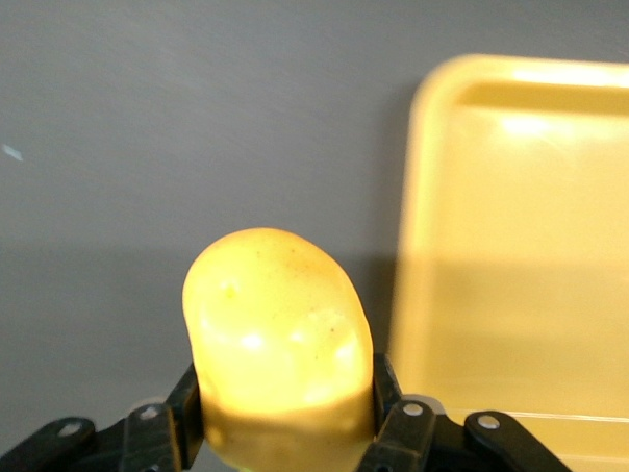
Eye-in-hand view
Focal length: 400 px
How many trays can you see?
One.
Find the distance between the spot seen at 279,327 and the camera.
11.8 cm
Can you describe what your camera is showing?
A smooth, rounded yellow object sits between black gripper fingers above a grey surface, with a yellow tray to the right.
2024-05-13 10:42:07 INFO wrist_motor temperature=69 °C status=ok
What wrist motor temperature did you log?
69 °C
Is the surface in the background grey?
Yes, it's grey.
